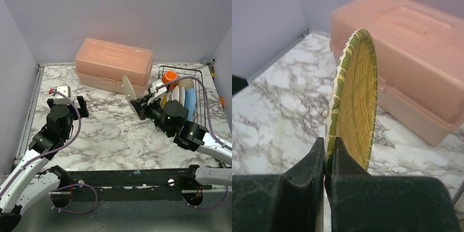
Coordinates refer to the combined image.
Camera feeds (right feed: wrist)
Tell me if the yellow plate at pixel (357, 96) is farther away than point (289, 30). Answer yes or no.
No
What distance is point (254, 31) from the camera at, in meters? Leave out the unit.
0.676
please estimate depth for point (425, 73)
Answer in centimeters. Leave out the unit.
37.0
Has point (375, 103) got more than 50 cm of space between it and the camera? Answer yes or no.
No
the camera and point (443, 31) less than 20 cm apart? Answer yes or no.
No
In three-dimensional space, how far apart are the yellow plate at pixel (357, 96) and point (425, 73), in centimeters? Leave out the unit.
23.4
